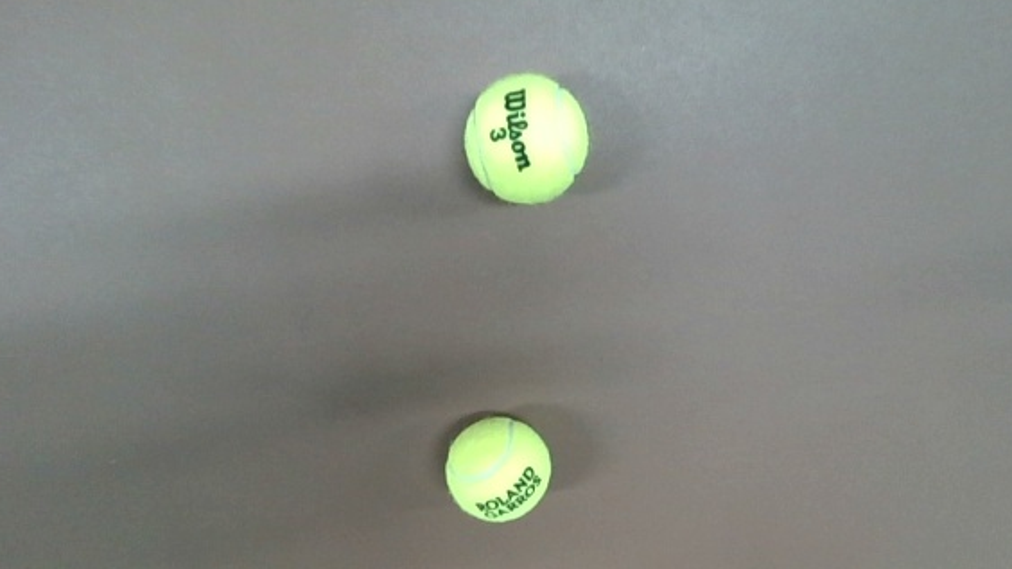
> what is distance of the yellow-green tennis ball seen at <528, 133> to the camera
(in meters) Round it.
roughly 0.37 m
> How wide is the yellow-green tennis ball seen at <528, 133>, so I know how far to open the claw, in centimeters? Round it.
roughly 7 cm
